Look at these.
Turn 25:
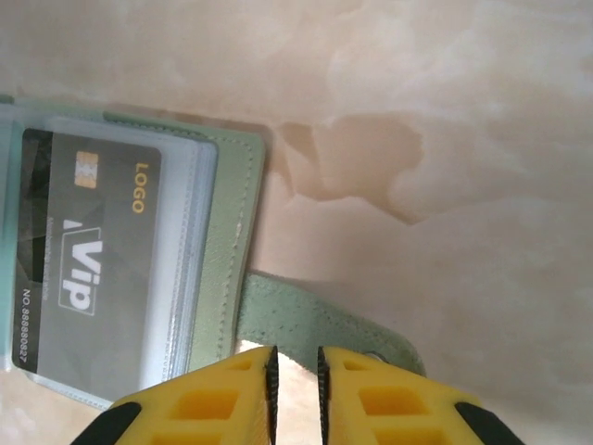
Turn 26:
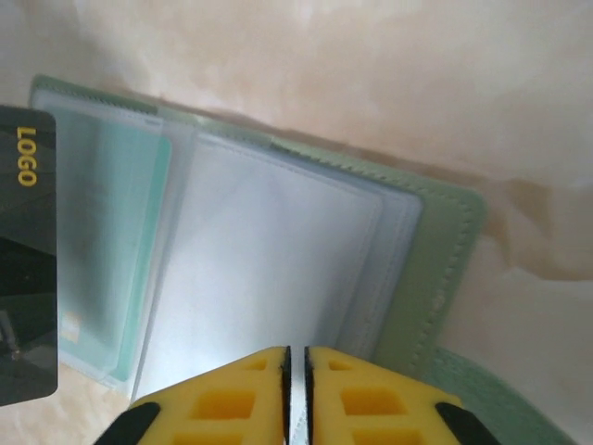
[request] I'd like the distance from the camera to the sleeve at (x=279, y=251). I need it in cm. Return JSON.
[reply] {"estimate_cm": 9.8}
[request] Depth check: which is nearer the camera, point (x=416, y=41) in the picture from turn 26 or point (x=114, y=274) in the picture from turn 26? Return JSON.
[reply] {"estimate": "point (x=416, y=41) in the picture from turn 26"}
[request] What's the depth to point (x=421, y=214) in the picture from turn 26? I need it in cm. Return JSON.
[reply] {"estimate_cm": 8.7}
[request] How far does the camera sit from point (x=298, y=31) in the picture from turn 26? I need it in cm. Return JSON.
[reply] {"estimate_cm": 10.0}
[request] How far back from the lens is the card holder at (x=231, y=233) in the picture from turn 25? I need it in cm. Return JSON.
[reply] {"estimate_cm": 10.7}
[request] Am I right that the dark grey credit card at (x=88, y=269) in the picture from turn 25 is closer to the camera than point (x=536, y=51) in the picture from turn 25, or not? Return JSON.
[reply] {"estimate": false}
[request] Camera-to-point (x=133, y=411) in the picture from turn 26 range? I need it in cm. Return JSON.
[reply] {"estimate_cm": 6.1}
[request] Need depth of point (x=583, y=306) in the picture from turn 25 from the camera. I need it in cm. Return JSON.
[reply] {"estimate_cm": 8.9}
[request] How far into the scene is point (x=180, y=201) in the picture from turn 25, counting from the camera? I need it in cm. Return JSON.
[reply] {"estimate_cm": 11.0}
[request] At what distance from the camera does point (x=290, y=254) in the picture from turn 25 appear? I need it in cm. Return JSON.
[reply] {"estimate_cm": 10.9}
